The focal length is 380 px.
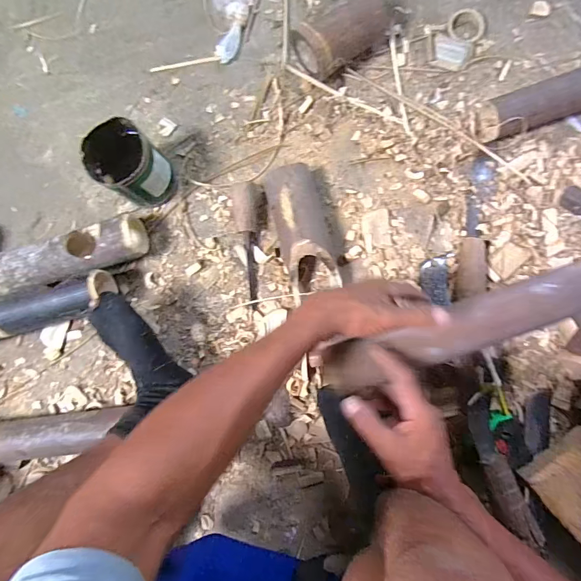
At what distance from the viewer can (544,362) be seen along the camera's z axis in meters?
0.565

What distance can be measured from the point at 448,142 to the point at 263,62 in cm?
33.9

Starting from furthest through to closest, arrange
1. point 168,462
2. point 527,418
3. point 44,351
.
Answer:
point 44,351, point 527,418, point 168,462

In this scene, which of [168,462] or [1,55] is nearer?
[168,462]

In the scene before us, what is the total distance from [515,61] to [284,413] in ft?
2.208

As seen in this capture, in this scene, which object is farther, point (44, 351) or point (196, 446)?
point (44, 351)

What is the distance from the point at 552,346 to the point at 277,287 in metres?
0.428

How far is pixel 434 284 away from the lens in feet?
1.905

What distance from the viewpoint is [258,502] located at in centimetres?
60.4

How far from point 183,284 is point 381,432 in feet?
1.332

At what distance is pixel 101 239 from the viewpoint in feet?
1.946

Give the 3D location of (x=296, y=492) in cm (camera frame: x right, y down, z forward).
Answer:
(0.9, 31.8, 59.4)

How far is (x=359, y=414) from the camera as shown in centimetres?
39.6

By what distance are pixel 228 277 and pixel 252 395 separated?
340mm

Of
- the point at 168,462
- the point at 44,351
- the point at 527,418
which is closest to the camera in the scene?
the point at 168,462

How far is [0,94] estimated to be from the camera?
0.709m

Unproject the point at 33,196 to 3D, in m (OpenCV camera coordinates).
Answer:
(-0.464, -0.169, 0.682)

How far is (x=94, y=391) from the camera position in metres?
0.646

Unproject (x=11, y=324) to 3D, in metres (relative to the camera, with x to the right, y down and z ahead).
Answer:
(-0.442, 0.055, 0.598)

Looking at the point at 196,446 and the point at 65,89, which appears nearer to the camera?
the point at 196,446

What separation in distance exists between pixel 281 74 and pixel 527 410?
657mm

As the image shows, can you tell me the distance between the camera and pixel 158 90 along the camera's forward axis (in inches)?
26.42

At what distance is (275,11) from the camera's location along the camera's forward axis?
2.156ft
